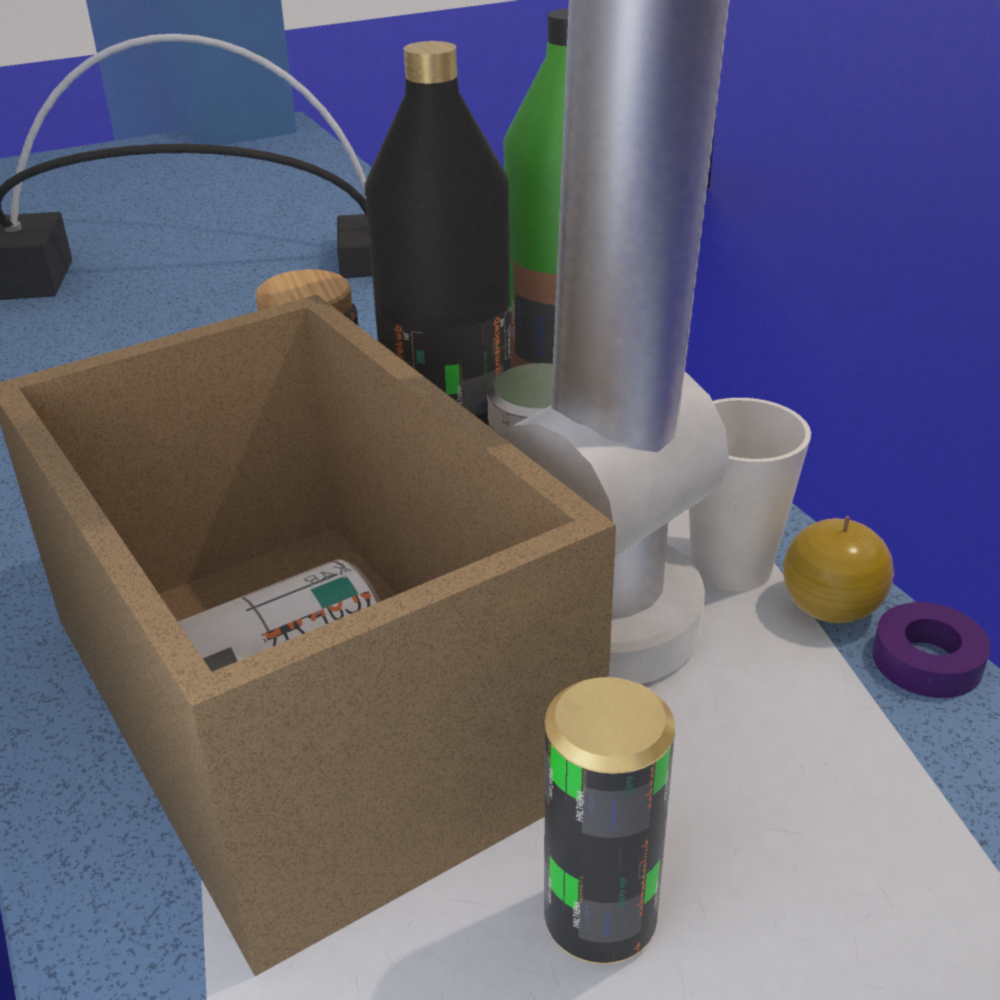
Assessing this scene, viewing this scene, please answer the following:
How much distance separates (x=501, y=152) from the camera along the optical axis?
11.585ft

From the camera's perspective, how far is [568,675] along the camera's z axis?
55.6 cm

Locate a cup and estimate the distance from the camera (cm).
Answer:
(749, 495), 69.6 cm

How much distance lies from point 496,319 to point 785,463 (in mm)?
200

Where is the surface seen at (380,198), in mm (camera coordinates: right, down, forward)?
(-70, -178, 688)

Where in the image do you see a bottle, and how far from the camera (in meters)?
(441, 236), 0.686 meters

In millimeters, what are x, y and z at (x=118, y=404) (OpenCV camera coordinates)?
(-220, -55, 675)

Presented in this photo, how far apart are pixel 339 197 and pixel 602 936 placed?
1025 millimetres

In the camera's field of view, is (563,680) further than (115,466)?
No

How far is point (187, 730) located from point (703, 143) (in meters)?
0.338

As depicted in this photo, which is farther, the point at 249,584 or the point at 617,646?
the point at 249,584

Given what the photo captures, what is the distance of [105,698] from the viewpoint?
66.5cm

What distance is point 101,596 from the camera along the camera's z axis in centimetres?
53.9

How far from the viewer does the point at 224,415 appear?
71.8cm

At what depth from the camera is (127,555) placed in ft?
1.674

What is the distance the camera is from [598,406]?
0.597 m

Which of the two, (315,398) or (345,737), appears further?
(315,398)

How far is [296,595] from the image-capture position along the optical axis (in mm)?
633

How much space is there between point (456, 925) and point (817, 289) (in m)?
2.368
